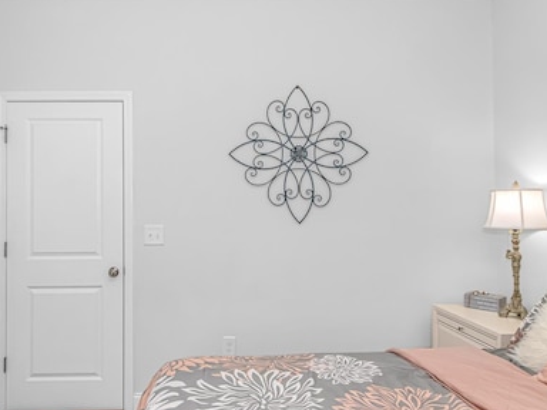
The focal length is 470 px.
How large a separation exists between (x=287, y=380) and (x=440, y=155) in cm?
211

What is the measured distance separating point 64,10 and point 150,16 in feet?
1.84

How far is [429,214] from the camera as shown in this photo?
3.36 m

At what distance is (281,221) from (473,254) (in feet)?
4.31

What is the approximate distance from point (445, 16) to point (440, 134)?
80 centimetres

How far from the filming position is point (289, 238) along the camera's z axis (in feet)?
10.6

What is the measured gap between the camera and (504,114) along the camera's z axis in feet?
10.8

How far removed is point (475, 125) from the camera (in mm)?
3388

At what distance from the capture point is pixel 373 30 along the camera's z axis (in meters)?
3.25

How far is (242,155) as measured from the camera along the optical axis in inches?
124

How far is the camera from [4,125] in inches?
112

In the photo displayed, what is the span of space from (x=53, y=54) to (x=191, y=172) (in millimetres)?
1195

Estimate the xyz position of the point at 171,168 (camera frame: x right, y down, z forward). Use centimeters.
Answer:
(-68, -24, 307)

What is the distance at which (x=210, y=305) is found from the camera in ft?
10.3

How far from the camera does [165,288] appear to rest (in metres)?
3.09

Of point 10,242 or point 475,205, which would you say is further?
point 475,205

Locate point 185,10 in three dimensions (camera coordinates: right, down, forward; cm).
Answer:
(-58, -129, 304)

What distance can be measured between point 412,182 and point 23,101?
8.65ft

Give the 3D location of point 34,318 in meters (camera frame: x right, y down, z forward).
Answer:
(-1.54, 0.73, 2.93)
